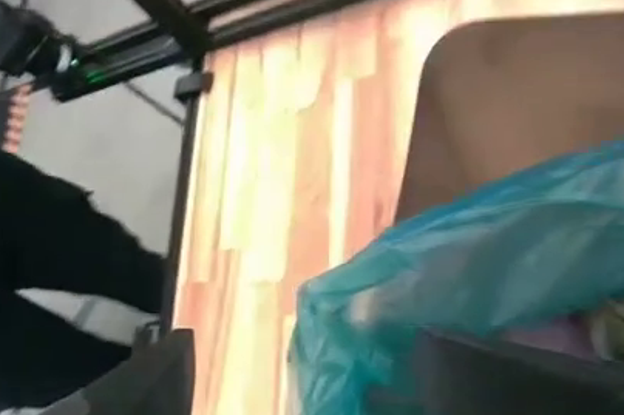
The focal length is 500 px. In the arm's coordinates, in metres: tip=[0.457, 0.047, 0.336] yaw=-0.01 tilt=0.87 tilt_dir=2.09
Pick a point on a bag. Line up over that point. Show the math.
Bag: at (606, 224)
Where the gripper would land: (401, 383)
Offset right in the image ~ 0.068 m
Offset up in the image ~ 0.044 m
Image right, in the arm's axes = (cos(yaw), sin(yaw)) = (cos(-0.01), sin(-0.01)) = (1.000, -0.010)
Image up, in the arm's axes = (-sin(yaw), cos(yaw)) = (0.010, 1.000)
Move = offset right * image right + offset up * image up = 0.068 * (1.000, -0.010) + 0.044 * (0.010, 1.000) = (0.068, 0.043) m
Target = tip + move = (0.457, 0.047) + (0.068, 0.043) = (0.525, 0.090) m
Length of the move = sqrt(0.068**2 + 0.043**2) = 0.080 m
Lined up to begin with (within 0.02 m)? 0.080 >= 0.02, so no
